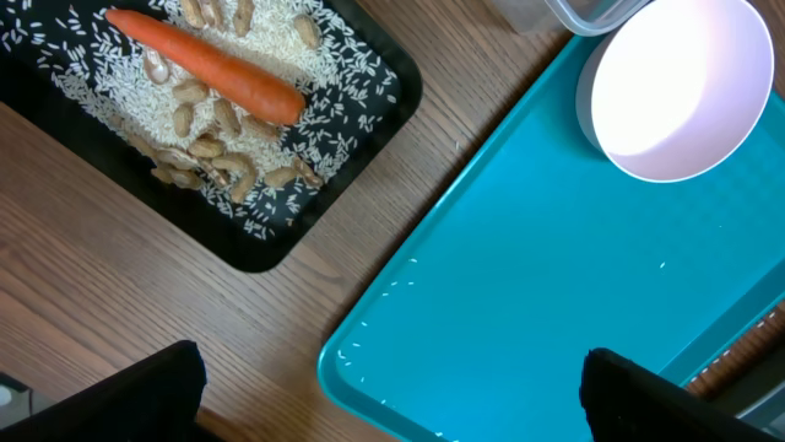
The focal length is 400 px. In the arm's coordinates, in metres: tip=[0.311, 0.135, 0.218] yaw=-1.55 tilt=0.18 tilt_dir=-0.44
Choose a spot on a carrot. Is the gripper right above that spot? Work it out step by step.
Carrot: at (263, 93)
Going straight down, the gripper lands at: (369, 181)
Offset right in the picture ~ -0.069 m
Offset up in the picture ~ 0.063 m
Picture right, in the arm's axes = (cos(yaw), sin(yaw)) = (cos(-1.55), sin(-1.55)) = (0.021, -1.000)
Picture up, in the arm's axes = (-sin(yaw), cos(yaw)) = (1.000, 0.021)
Move = offset right * picture right + offset up * picture up = -0.069 * (0.021, -1.000) + 0.063 * (1.000, 0.021) = (0.062, 0.070) m
New position = tip + move = (0.311, 0.135) + (0.062, 0.070) = (0.373, 0.205) m
Distance to move = sqrt(0.062**2 + 0.070**2) = 0.094 m
Lined up (within 0.02 m)? 0.094 >= 0.02, so no
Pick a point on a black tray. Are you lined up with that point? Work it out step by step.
Black tray: at (31, 96)
Going straight down, the gripper lands at: (369, 181)
Offset right in the picture ~ -0.223 m
Offset up in the picture ~ 0.062 m
Picture right, in the arm's axes = (cos(yaw), sin(yaw)) = (cos(-1.55), sin(-1.55)) = (0.021, -1.000)
Picture up, in the arm's axes = (-sin(yaw), cos(yaw)) = (1.000, 0.021)
Move = offset right * picture right + offset up * picture up = -0.223 * (0.021, -1.000) + 0.062 * (1.000, 0.021) = (0.057, 0.224) m
New position = tip + move = (0.311, 0.135) + (0.057, 0.224) = (0.368, 0.359) m
Distance to move = sqrt(0.057**2 + 0.224**2) = 0.231 m
Lined up (within 0.02 m)? 0.231 >= 0.02, so no
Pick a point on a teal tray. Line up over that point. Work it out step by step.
Teal tray: at (566, 258)
Going straight down, the gripper lands at: (369, 181)
Offset right in the picture ~ 0.167 m
Offset up in the picture ~ -0.066 m
Picture right, in the arm's axes = (cos(yaw), sin(yaw)) = (cos(-1.55), sin(-1.55)) = (0.021, -1.000)
Picture up, in the arm's axes = (-sin(yaw), cos(yaw)) = (1.000, 0.021)
Move = offset right * picture right + offset up * picture up = 0.167 * (0.021, -1.000) + (-0.066) * (1.000, 0.021) = (-0.062, -0.168) m
New position = tip + move = (0.311, 0.135) + (-0.062, -0.168) = (0.249, -0.033) m
Distance to move = sqrt((-0.062)**2 + (-0.168)**2) = 0.179 m
Already lined up (within 0.02 m)? 0.179 >= 0.02, so no
